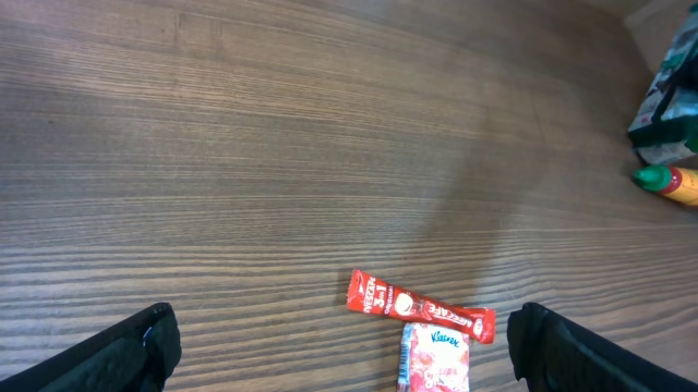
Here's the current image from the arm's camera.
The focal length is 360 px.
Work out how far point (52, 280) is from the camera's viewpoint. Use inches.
8.6 in
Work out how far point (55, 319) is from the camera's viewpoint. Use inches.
8.3 in
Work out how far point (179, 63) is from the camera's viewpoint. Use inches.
12.1 in
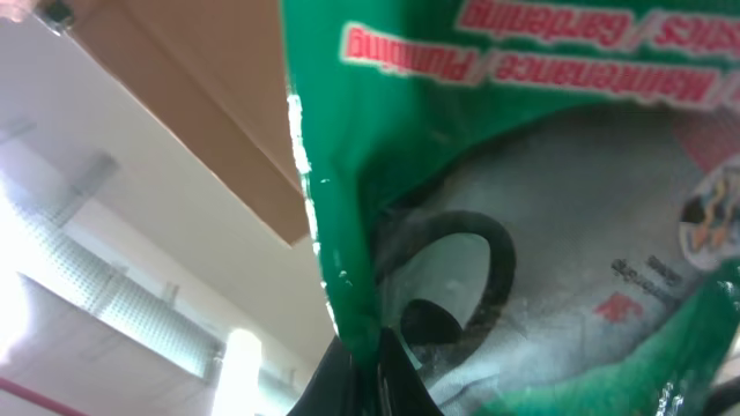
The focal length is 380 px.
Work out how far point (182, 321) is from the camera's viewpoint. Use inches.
86.2 in
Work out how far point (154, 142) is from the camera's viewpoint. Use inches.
88.4 in
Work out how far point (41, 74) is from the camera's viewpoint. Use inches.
78.7 in
